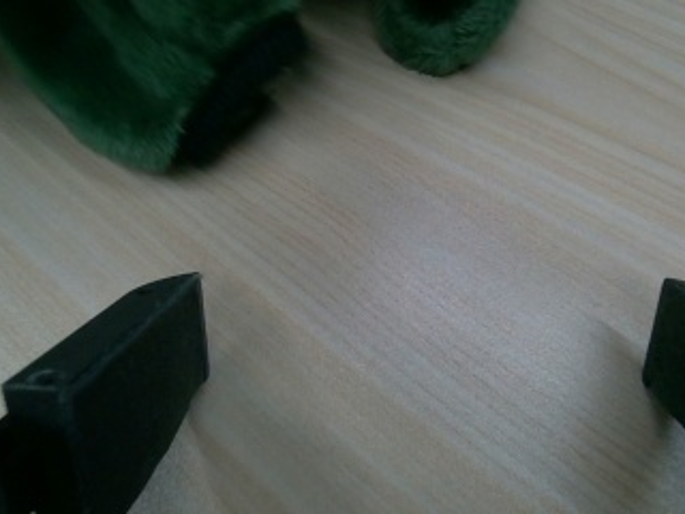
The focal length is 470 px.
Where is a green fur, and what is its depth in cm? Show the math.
Position in the image: (437, 37)
Edges: (377, 37), (495, 37)
Apparent size = 495 − 377 = 118 px
Real size ≈ 3.5 cm
Depth = focal length × real size ÷ apparent size = 470 × 3.5 ÷ 118 = 13.9 cm
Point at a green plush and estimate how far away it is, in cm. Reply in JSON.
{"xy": [150, 71], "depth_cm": 11.7}
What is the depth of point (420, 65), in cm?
13.8
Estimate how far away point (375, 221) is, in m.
0.116
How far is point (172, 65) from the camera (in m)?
0.115
